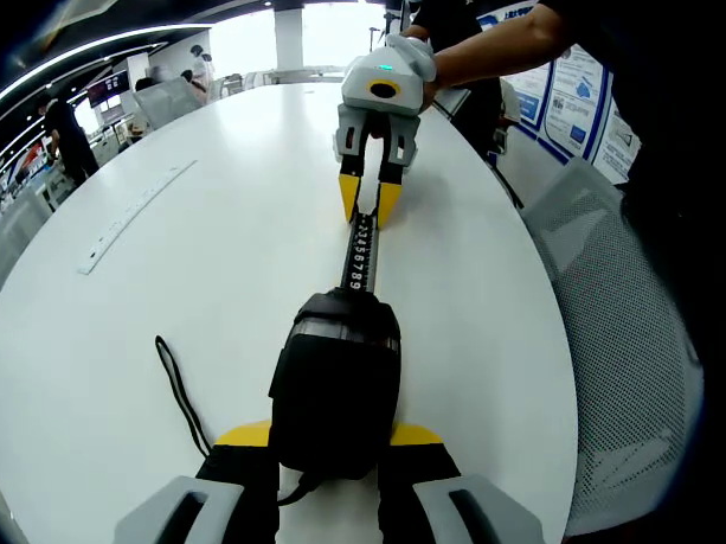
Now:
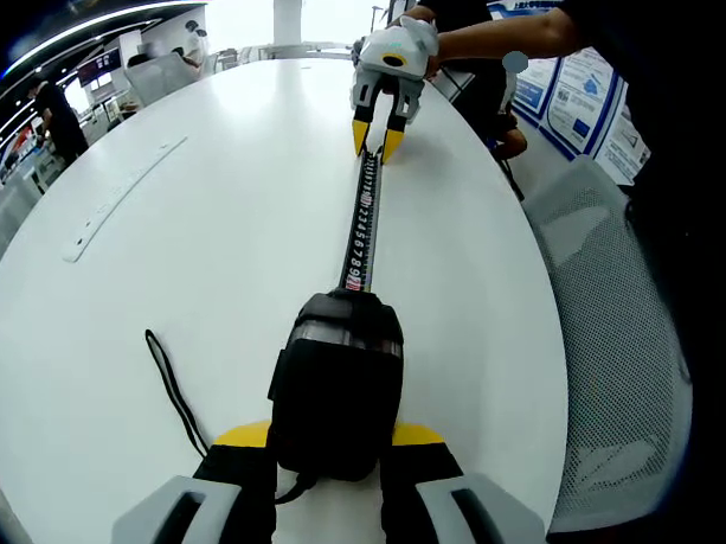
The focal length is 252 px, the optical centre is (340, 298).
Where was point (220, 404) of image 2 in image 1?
[226, 408]
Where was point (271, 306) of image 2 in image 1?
[277, 316]
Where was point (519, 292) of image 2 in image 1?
[519, 297]
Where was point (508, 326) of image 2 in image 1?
[510, 330]
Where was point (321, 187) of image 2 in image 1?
[324, 207]
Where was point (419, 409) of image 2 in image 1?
[422, 412]
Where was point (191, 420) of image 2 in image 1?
[196, 423]
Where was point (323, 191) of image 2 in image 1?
[326, 210]
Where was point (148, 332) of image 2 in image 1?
[158, 338]
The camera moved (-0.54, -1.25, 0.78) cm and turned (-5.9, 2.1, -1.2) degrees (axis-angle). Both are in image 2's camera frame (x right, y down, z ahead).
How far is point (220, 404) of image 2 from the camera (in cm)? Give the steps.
Same point in image 1: (226, 408)
Lens distortion: too large to triangulate
Depth by eye ≈ 14.2 cm
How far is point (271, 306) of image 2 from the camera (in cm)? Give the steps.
Same point in image 1: (277, 316)
Lens distortion: small
With the camera's turn undone = (277, 316) rotated by (5.9, -2.1, 1.2) degrees = (267, 289)
Parallax in y = 289 - 306 = -17 px
Pixels from centre = 289 - 298 = -9 px
Depth = (focal length × move down - pixels from centre × move ahead) / parallax = (252 × (-1.25) - (-9) × 0.78) / (-17) = (-315 - (-7.02)) / (-17) = -307.98 / (-17) = 18.1 cm
